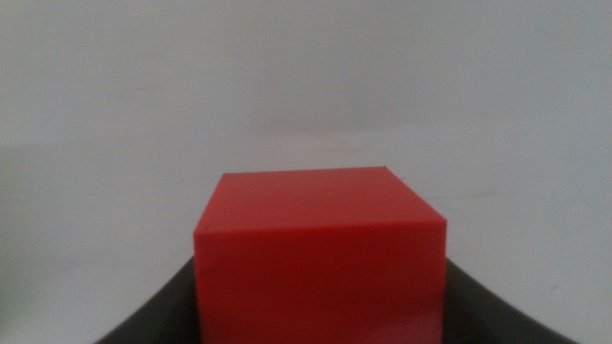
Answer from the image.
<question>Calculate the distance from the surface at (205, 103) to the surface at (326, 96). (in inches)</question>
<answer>2.0 inches.</answer>
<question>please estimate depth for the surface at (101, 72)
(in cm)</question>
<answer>17.2 centimetres.</answer>
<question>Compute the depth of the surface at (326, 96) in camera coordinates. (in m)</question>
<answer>0.179 metres.</answer>
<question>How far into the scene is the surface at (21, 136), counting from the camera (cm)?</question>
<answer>17.5 centimetres.</answer>
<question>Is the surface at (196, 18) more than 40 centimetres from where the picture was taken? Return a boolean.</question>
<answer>False</answer>
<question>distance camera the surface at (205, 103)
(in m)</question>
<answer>0.177 metres.</answer>
